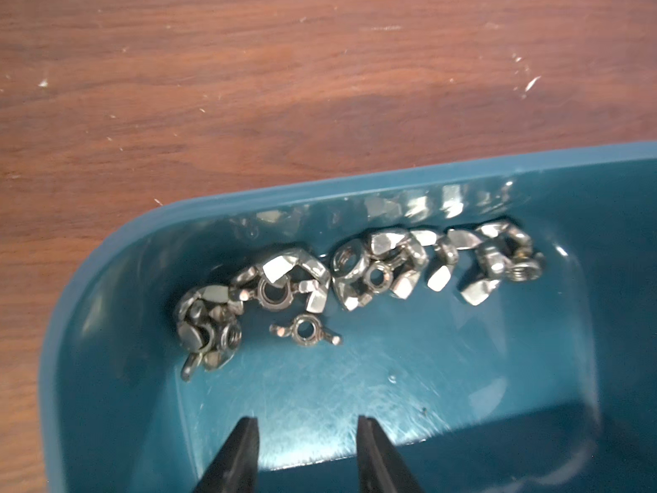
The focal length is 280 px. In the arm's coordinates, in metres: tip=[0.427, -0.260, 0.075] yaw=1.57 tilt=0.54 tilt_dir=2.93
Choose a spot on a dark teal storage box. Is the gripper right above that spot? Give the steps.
Dark teal storage box: pixel (542, 390)
Going straight down, the gripper lands at: (293, 376)
Offset right in the picture ~ 0.137 m
Offset up in the picture ~ -0.013 m
Picture right, in the arm's axes = (cos(yaw), sin(yaw)) = (cos(1.57), sin(1.57)) = (0.001, 1.000)
Picture up, in the arm's axes = (-sin(yaw), cos(yaw)) = (-1.000, 0.001)
Move = offset right * picture right + offset up * picture up = 0.137 * (0.001, 1.000) + (-0.013) * (-1.000, 0.001) = (0.013, 0.137) m
New position = tip + move = (0.427, -0.260) + (0.013, 0.137) = (0.440, -0.123) m
Distance to move = sqrt(0.013**2 + 0.137**2) = 0.138 m
Lined up (within 0.02 m)? 0.138 >= 0.02, so no
